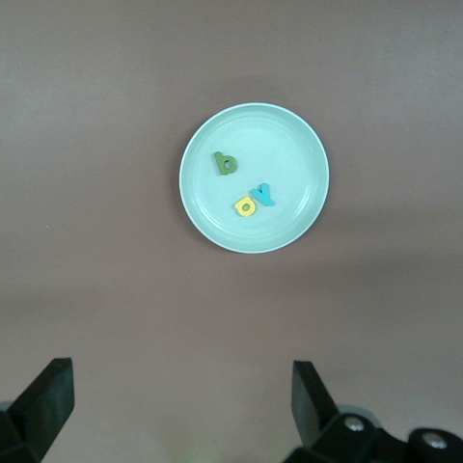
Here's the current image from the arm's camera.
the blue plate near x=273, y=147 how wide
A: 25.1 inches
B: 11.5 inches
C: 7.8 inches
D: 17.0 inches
C
